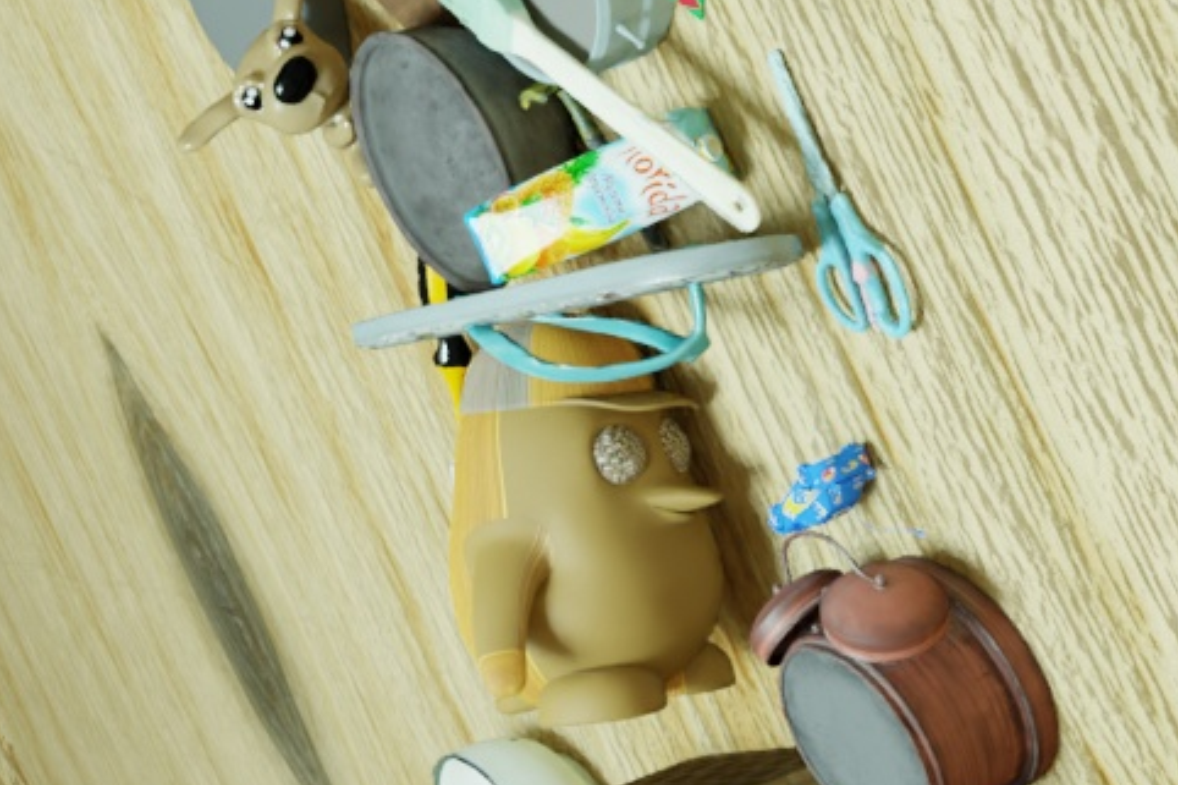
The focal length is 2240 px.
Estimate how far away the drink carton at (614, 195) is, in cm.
104.4
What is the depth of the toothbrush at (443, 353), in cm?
131.9
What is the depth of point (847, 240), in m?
0.972
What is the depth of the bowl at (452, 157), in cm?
115.5
